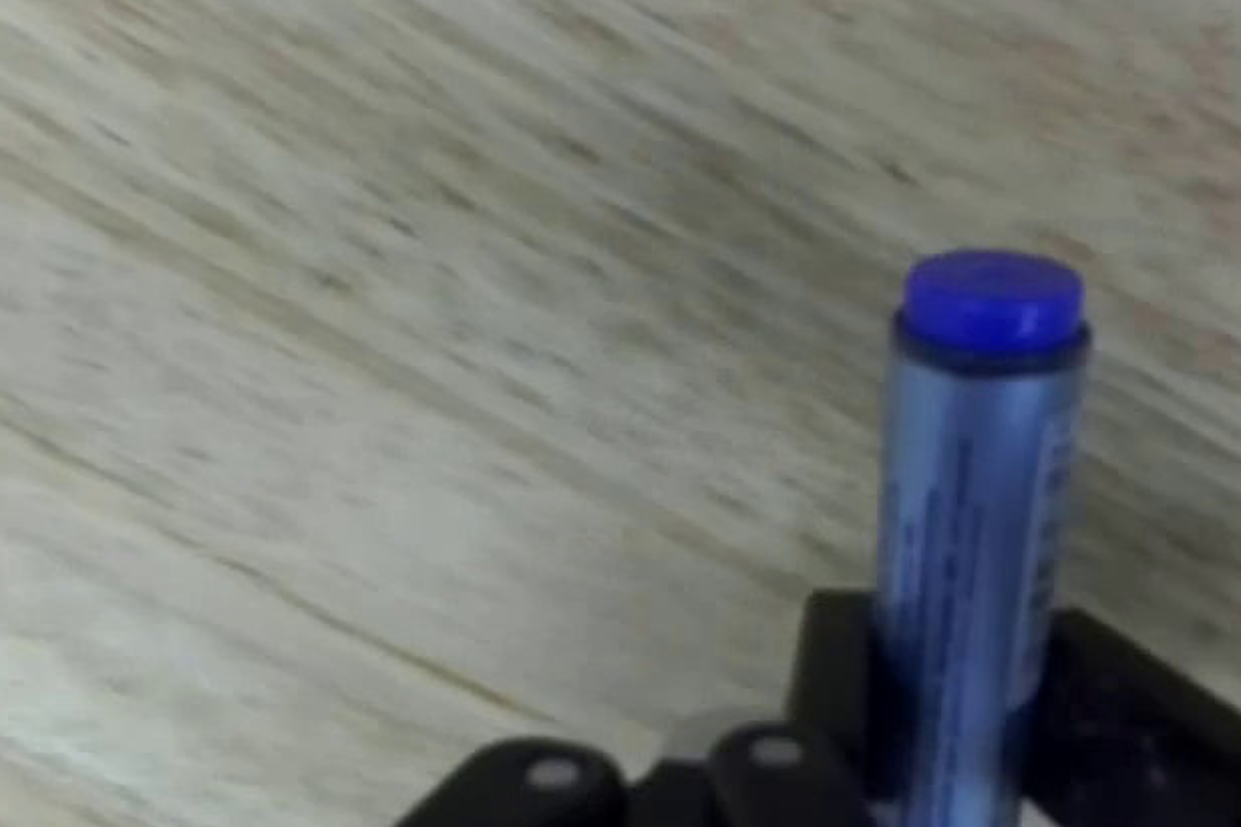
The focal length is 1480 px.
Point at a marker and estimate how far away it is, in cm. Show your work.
Pixel: (976, 491)
Opposite edges: (875, 589), (1049, 613)
Apparent size = sqrt((1049 - 875)^2 + (613 - 589)^2) = 176 px
Actual size: about 1.7 cm
Depth = focal length * actual size / apparent size = 1480 * 1.7 / 176 = 14.3 cm
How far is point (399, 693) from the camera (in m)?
0.22
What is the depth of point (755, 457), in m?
0.19
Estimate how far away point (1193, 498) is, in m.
0.18
